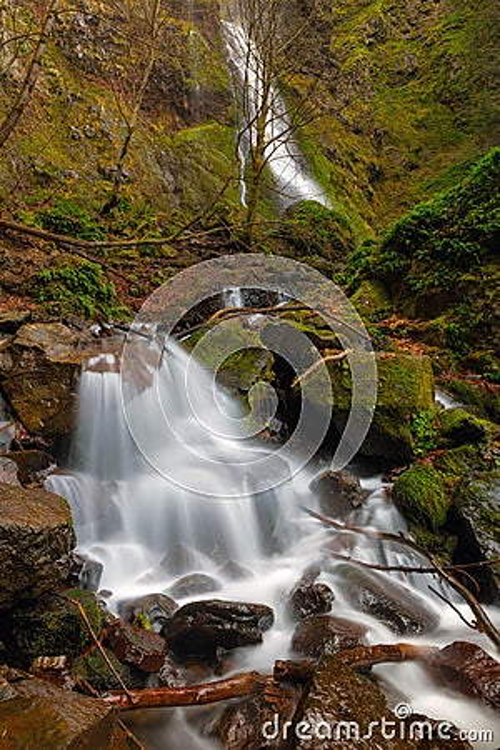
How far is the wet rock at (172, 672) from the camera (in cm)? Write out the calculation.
Endpoints: (168, 657), (168, 687)
Physical span ~ 18.6 cm
Apparent span = 687 - 657 = 30 px
Focal length ~ 450 px
Depth = focal length * physical span / apparent span = 450 * 18.6 / 30 = 279.0 cm
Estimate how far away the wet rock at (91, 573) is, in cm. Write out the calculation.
Endpoints: (94, 560), (86, 590)
Physical span ~ 24.6 cm
Apparent span = sqrt((94 - 86)**2 + (590 - 560)**2) = 31 px
Depth = focal length * physical span / apparent span = 450 * 24.6 / 31 = 357.1 cm
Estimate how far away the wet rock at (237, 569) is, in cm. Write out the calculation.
Endpoints: (221, 563), (251, 578)
Physical span ~ 29.6 cm
Apparent span = sqrt((251 - 221)**2 + (578 - 563)**2) = 34 px
Depth = focal length * physical span / apparent span = 450 * 29.6 / 34 = 391.8 cm
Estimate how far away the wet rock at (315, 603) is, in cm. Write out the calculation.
Endpoints: (290, 604), (333, 594)
Physical span ~ 34.2 cm
Apparent span = sqrt((333 - 290)**2 + (604 - 594)**2) = 44 px
Depth = focal length * physical span / apparent span = 450 * 34.2 / 44 = 349.8 cm
